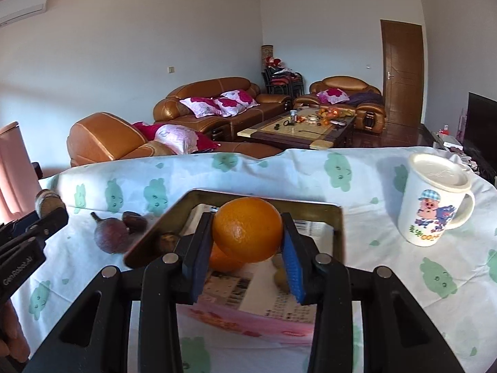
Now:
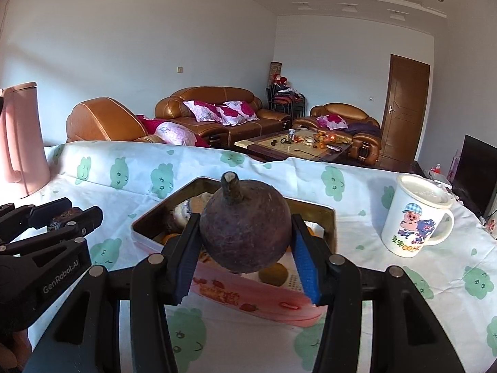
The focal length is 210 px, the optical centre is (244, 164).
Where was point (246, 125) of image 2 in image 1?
[247, 113]
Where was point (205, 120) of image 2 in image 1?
[205, 115]
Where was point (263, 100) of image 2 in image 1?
[260, 84]
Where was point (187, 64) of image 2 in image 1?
[177, 63]
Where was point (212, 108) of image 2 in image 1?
[210, 101]
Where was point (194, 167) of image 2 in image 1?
[186, 178]
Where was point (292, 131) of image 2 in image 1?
[293, 111]
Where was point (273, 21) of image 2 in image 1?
[256, 5]
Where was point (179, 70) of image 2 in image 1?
[170, 70]
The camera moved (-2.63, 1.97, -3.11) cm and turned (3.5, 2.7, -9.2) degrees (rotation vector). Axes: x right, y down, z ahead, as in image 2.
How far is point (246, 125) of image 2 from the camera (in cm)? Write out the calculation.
Match in image 1: (247, 113)
Lens distortion: small
Corrected for the turn = (247, 113) rotated by (-3.5, -2.7, 9.2) degrees = (244, 127)
Disparity in x = 244 - 246 = -2 px, too small to triangulate
Depth by eye: about 280.4 cm
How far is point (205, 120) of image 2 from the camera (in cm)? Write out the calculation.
Match in image 1: (205, 115)
Lens distortion: small
Corrected for the turn = (205, 115) rotated by (-3.5, -2.7, 9.2) degrees = (203, 122)
Disparity in x = 203 - 205 = -2 px, too small to triangulate
Depth by eye: about 235.4 cm
